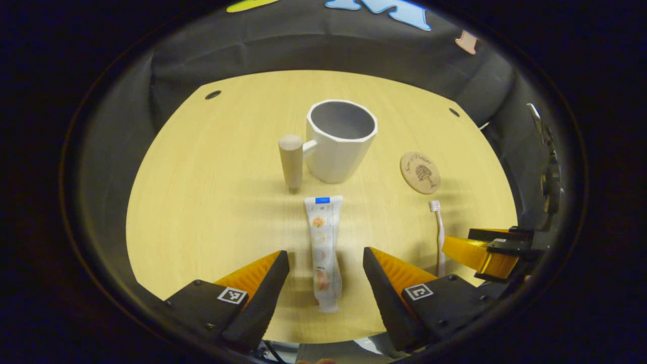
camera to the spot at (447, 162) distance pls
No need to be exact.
The camera is 28 centimeters from the spot at (447, 162).
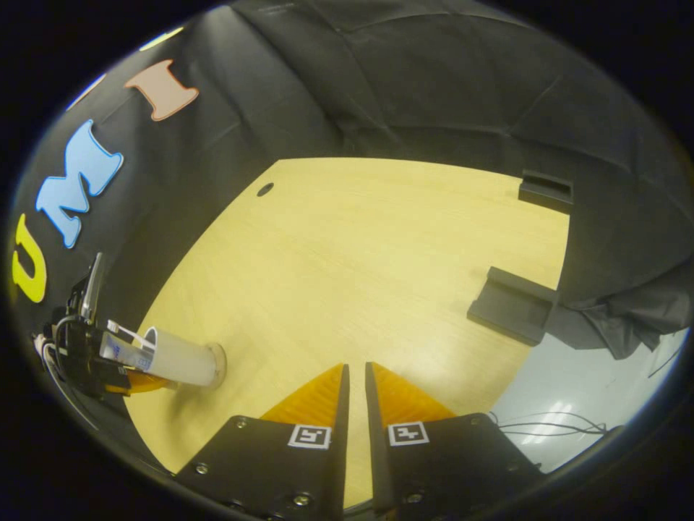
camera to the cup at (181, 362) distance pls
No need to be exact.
The camera is 22 centimeters from the cup at (181, 362).
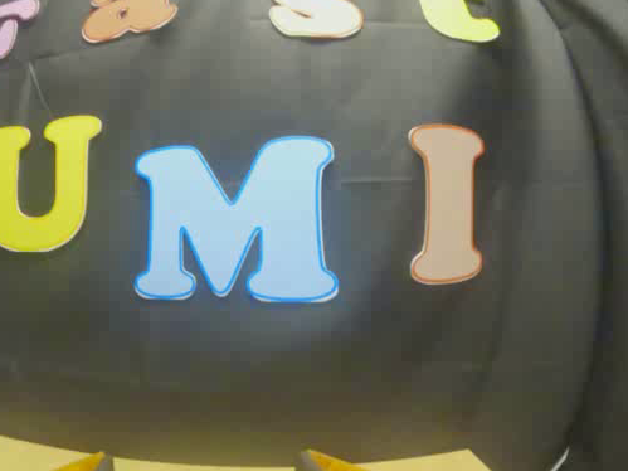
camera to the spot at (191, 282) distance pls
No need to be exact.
The camera is 61 centimeters from the spot at (191, 282).
